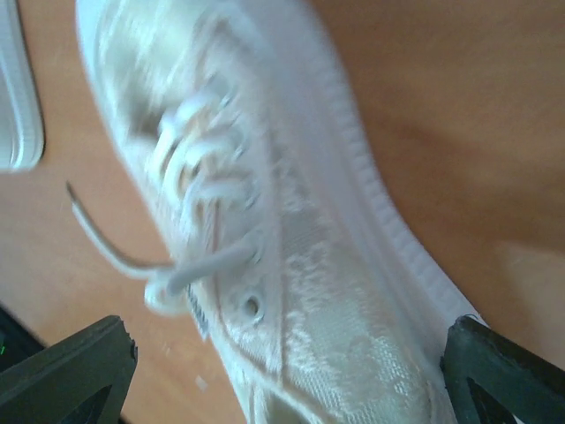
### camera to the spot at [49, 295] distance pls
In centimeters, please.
Approx. 36.8 centimeters.

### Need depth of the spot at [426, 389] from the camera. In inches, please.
Approx. 4.0 inches.

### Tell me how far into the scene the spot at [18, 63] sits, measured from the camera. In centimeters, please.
Approx. 25.8 centimeters.

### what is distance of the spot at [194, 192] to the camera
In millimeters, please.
Approx. 151 millimeters.

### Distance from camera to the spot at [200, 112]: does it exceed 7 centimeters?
Yes.

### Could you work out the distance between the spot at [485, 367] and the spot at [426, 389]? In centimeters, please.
Approx. 3.4 centimeters.

